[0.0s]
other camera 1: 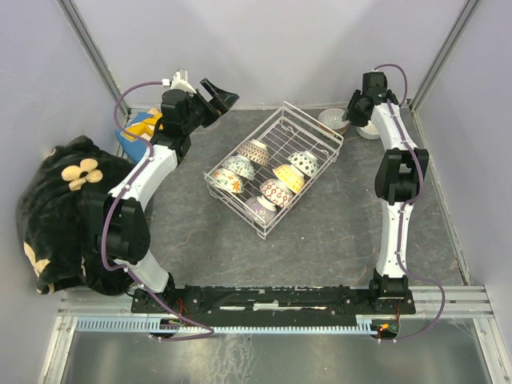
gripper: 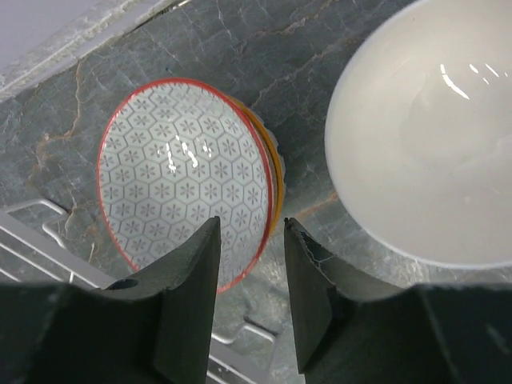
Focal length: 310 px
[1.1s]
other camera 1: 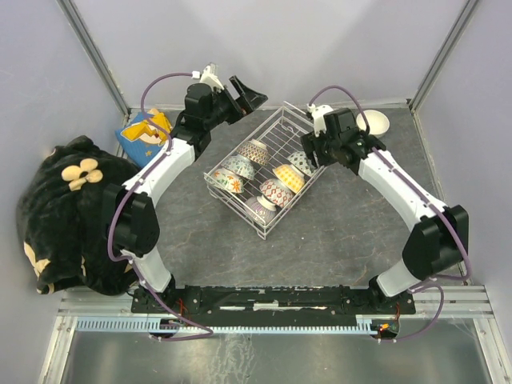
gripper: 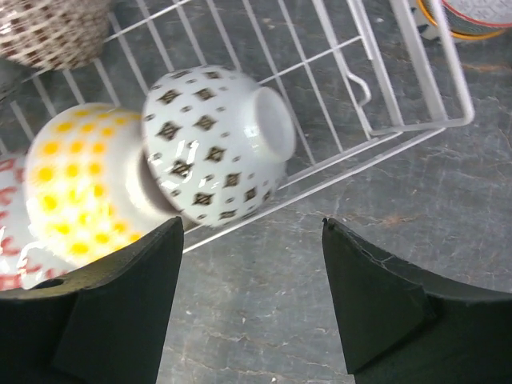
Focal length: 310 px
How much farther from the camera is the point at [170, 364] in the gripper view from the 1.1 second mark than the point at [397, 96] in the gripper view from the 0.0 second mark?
7.0 inches
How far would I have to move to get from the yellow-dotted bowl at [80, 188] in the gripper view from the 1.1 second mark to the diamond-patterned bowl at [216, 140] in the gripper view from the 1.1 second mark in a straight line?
3.2 inches
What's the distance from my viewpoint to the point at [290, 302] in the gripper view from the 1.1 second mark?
13.2 inches
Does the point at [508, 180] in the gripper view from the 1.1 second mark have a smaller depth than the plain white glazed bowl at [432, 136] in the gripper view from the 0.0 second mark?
no
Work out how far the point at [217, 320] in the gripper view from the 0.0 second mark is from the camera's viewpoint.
10.7 inches
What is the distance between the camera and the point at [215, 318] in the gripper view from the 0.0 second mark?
10.7 inches
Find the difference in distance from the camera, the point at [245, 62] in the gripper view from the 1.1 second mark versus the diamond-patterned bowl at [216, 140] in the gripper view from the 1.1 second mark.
5.0 inches
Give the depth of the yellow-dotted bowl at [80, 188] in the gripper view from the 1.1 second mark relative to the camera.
6.8 inches
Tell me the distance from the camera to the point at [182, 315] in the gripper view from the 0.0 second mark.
2.7 inches
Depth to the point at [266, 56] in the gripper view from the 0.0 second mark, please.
8.1 inches
